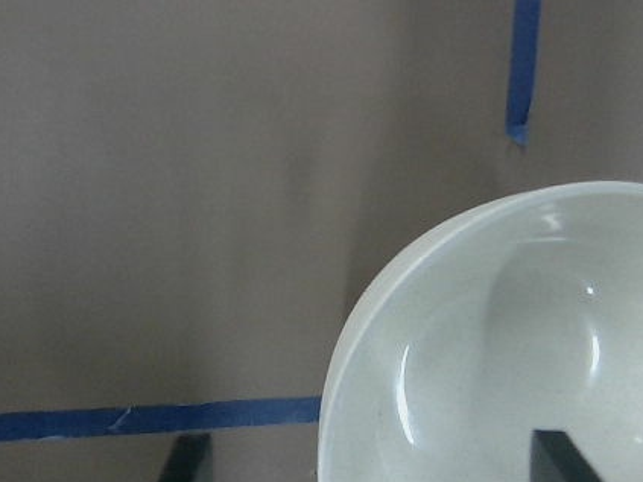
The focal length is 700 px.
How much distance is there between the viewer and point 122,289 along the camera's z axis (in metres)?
0.249

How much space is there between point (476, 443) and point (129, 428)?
13.2cm

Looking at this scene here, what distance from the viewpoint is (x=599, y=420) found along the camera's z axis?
0.890 feet

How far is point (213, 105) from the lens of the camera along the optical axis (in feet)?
0.799

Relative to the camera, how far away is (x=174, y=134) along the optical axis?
0.797ft

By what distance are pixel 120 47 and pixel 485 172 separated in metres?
0.140

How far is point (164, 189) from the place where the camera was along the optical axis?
0.806 feet

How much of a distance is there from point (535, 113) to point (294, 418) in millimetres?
149

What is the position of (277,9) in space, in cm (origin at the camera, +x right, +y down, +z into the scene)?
(-1.5, -8.0, 24.2)

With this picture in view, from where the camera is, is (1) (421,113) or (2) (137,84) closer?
(2) (137,84)

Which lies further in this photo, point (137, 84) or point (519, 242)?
point (519, 242)

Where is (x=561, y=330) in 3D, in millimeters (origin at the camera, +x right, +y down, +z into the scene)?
(93, 35, 277)

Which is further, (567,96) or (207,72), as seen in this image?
(567,96)

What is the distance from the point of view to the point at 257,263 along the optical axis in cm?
25.7

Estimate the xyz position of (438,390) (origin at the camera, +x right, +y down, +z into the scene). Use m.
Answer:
(0.045, 0.057, 0.272)

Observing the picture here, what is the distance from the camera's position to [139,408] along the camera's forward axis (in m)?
0.258

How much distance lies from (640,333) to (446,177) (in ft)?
0.295

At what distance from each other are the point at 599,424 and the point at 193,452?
184 millimetres

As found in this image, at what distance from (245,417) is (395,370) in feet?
0.194

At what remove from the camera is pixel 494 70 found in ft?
0.858

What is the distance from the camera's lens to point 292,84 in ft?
0.812
